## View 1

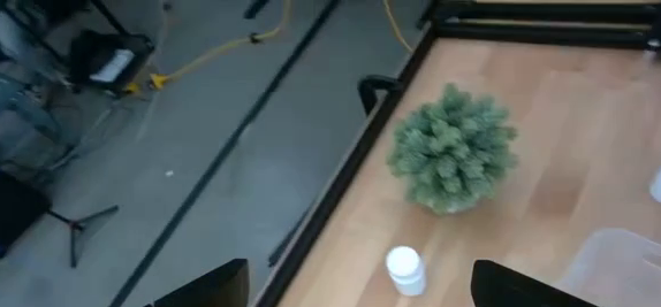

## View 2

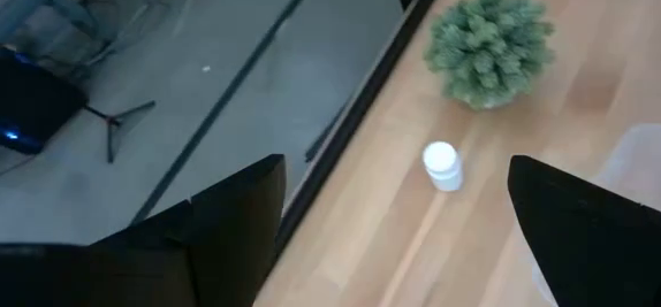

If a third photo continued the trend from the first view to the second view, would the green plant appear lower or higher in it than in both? Higher
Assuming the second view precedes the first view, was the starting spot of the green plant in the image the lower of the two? No
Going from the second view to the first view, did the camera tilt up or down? Up
